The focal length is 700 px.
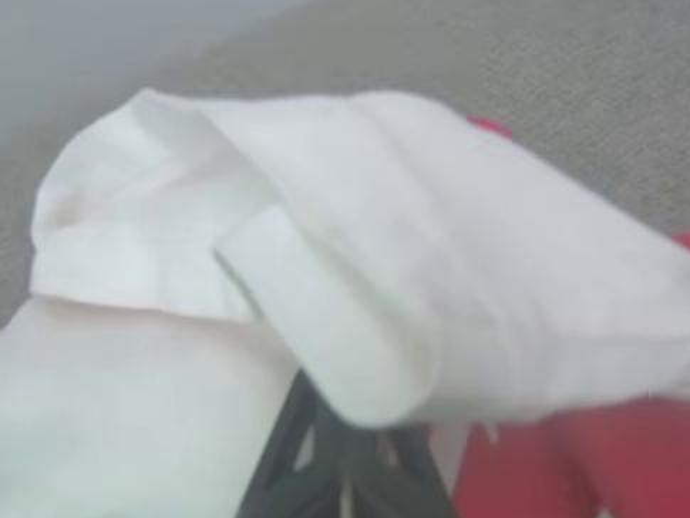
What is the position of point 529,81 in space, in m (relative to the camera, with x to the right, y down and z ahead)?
(0.081, -0.077, 0.311)

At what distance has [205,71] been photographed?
34.4cm

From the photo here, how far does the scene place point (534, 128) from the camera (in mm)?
292

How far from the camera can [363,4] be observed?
0.366 m

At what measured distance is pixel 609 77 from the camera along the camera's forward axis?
30.9 centimetres

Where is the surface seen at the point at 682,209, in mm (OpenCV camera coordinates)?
(127, -19, 260)

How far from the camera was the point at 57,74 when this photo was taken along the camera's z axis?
0.473 metres

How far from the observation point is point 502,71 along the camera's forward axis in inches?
12.46

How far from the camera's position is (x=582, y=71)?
31.2 centimetres

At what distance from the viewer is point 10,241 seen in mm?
282

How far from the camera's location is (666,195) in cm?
26.4
